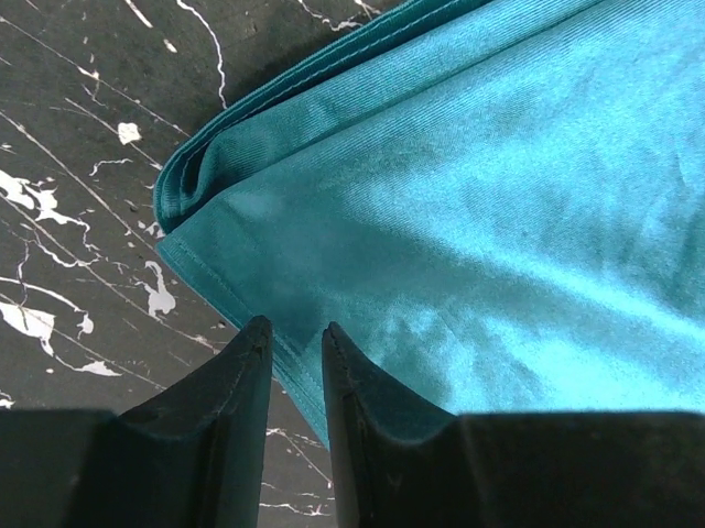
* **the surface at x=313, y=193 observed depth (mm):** 136
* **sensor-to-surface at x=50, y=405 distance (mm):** 173
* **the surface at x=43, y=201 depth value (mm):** 133
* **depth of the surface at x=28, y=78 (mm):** 116
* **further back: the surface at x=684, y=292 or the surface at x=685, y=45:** surface at x=684, y=292
